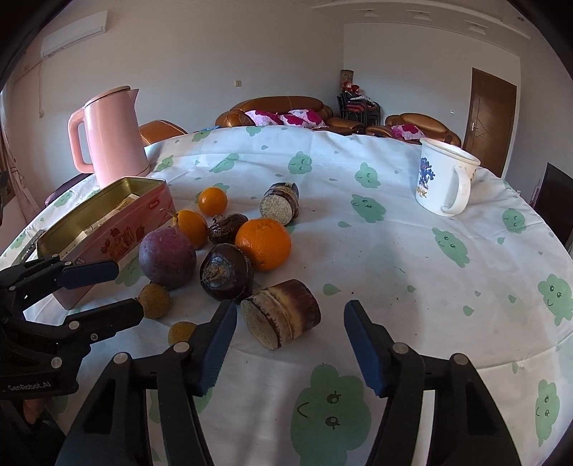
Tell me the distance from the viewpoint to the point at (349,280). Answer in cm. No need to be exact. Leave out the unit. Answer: 17
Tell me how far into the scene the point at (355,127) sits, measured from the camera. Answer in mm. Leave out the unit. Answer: 2926
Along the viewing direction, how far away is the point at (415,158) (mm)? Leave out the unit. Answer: 333
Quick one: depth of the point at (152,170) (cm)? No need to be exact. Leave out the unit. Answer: 43
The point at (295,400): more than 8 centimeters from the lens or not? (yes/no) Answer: yes
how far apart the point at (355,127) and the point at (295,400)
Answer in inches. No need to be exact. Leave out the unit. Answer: 140
